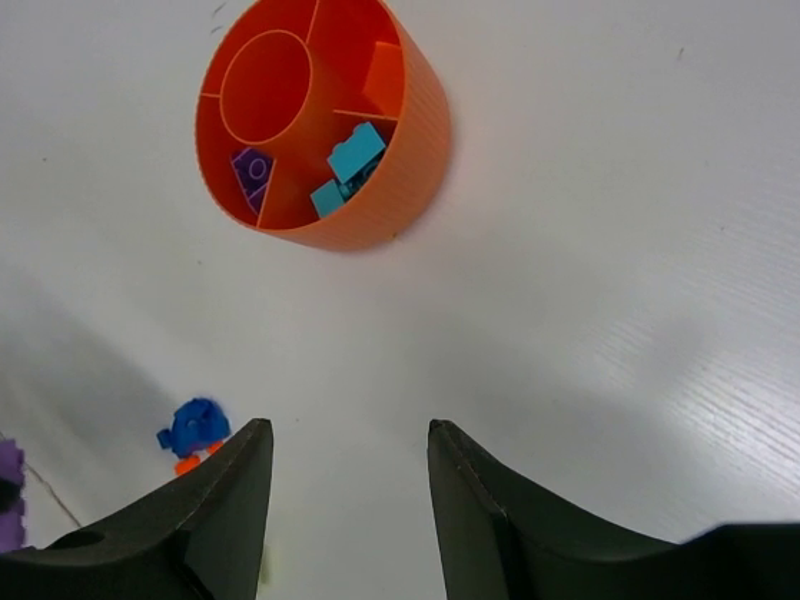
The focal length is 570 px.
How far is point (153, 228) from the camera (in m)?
0.506
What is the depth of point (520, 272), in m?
0.352
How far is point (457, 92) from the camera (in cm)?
37.5
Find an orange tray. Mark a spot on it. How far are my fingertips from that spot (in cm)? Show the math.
Where the fingertips would meet: at (349, 432), depth: about 14.9 cm
Orange tray: at (325, 86), depth: about 29.7 cm
Ahead = object depth - fingertip depth = 29.7 - 14.9 = 14.8 cm
Right of the fingertips: about -1.5 cm
Down from the fingertips: about -16.1 cm
Straight-line distance = sqrt(ahead^2 + right^2 + down^2) = sqrt(14.8^2 + (-1.5)^2 + (-16.1)^2) = 21.9 cm
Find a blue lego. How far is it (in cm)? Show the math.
Location: (201, 423)
Edges: (181, 406), (202, 449)
Size in the image = sqrt((202 - 181)^2 + (449 - 406)^2) = 48 px
Real size: about 4.0 cm
Distance = focal length * real size / size in the image = 570 * 4.0 / 48 = 47.5 cm
